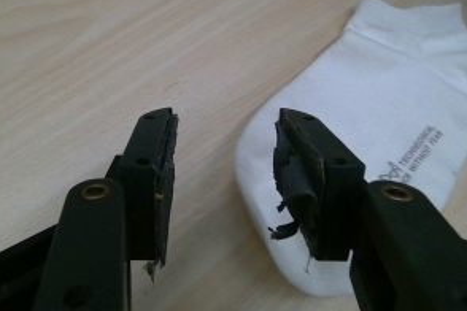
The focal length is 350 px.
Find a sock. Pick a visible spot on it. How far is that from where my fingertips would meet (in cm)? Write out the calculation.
Where the fingertips would meet: pixel (226, 143), depth ~ 11.4 cm
Sock: pixel (409, 86), depth ~ 16.9 cm
Forward = object depth - fingertip depth = 16.9 - 11.4 = 5.5 cm
Right of the fingertips ~ 9.5 cm
Down from the fingertips ~ -2.4 cm
Distance = sqrt(forward**2 + right**2 + down**2) = sqrt(5.5**2 + 9.5**2 + (-2.4)**2) = 11.2 cm
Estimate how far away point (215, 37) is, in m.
0.182
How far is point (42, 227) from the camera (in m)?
0.128
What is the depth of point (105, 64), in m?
0.167
